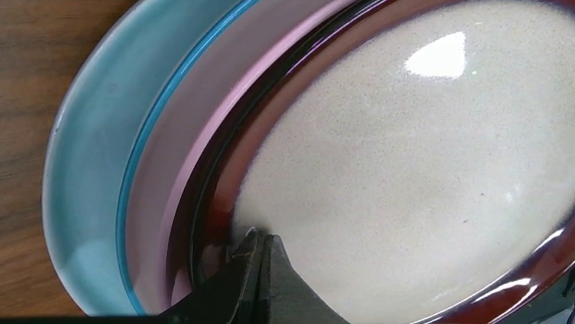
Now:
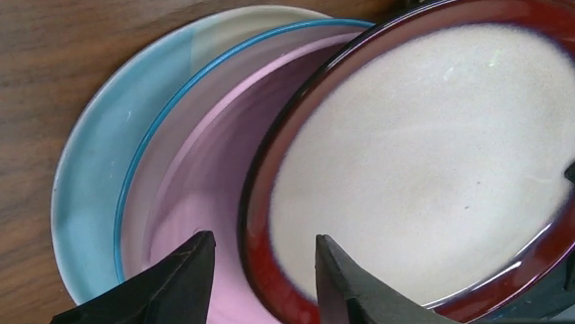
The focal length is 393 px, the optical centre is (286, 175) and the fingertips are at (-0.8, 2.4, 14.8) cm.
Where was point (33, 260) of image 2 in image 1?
[27, 230]
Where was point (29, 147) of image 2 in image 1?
[38, 87]
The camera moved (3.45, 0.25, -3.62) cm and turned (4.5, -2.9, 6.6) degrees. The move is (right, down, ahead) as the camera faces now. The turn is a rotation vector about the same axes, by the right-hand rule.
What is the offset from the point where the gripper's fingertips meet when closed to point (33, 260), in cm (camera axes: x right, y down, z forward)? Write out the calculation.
Same point in image 1: (27, 230)
Lens distortion: small
With the camera's turn undone = (27, 230) rotated by (-4.5, 2.9, -6.6) degrees = (60, 288)
Shift in y = 288 - 260 = 28 px
Pixels from centre = 288 - 175 = 113 px
Depth = (focal length * move down - pixels from centre * move ahead) / shift = (393 * 0.25 - 113 * (-3.62)) / 28 = (98.25 - (-409.06)) / 28 = 507.31 / 28 = 18.1 cm
Right of the camera ≈ -11.8 cm
Down from the camera ≈ 4.0 cm
From the fingertips = (right, down, depth) - fingertips = (-11.8, 4.0, 18.1) - (-0.8, 2.4, 14.8) = (-11.0, 1.6, 3.3) cm
Would closing now pinch that exact spot? no
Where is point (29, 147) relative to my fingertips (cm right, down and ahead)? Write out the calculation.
Same point in image 1: (38, 87)
Lens distortion: small
With the camera's turn undone = (38, 87) rotated by (-4.5, 2.9, -6.6) degrees = (61, 148)
Shift in x = 61 - 29 = 32 px
Pixels from centre = 61 - 286 = -225 px
Depth = (focal length * move right - pixels from centre * move ahead) / shift = (393 * 3.45 - (-225) * (-3.62)) / 32 = (1355.85 - 814.5) / 32 = 541.35 / 32 = 16.9 cm
Right of the camera = (x - centre x) * depth / focal length = (29 - 286) * 16.9 / 393 = -11.1 cm
Down from the camera = (y - centre y) * depth / focal length = (147 - 175) * 16.9 / 393 = -1.2 cm
From the fingertips = (right, down, depth) - fingertips = (-11.1, -1.2, 16.9) - (-0.8, 2.4, 14.8) = (-10.3, -3.6, 2.1) cm
Would closing now pinch that exact spot? no
